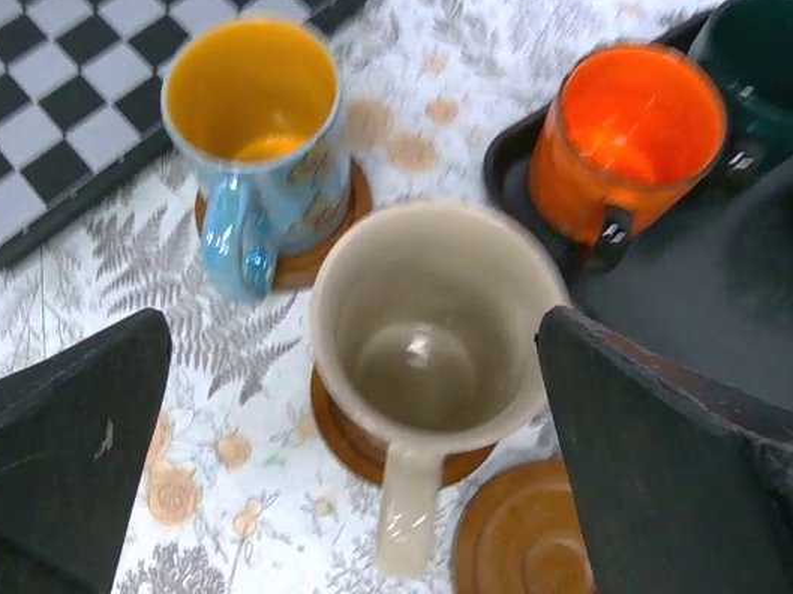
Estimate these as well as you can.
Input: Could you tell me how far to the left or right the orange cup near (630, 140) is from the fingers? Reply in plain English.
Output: Just about 161 mm right.
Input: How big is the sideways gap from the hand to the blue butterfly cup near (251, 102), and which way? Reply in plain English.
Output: 57 mm left.
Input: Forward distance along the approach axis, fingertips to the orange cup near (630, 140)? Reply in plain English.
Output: 208 mm ahead.
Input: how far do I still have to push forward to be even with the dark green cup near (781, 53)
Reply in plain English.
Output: 252 mm or so.
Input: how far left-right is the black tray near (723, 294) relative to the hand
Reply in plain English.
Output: That's 220 mm right.
